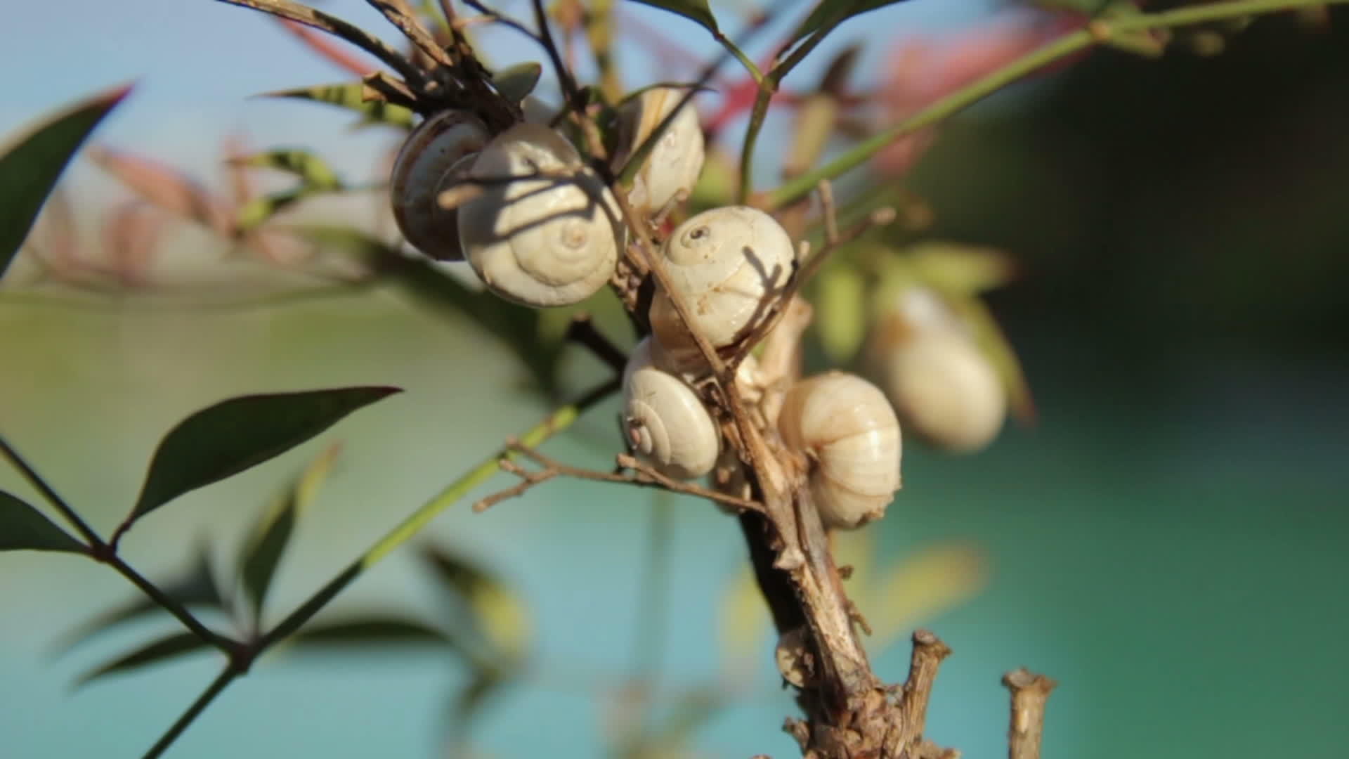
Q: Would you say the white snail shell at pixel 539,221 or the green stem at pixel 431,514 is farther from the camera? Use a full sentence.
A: Of the white snail shell at pixel 539,221 and the green stem at pixel 431,514, the one with the larger depth is the green stem.
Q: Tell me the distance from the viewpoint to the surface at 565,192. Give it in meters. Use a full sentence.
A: The camera is separated from the surface at 565,192 by 0.132 m.
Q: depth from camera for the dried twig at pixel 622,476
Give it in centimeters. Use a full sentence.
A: In camera coordinates, the dried twig at pixel 622,476 has a depth of 14.2 cm.
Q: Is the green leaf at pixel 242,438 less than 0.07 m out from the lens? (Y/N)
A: N.
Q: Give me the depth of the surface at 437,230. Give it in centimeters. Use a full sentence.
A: The camera is separated from the surface at 437,230 by 14.1 cm.
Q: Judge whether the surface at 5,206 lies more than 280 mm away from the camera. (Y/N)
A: N.
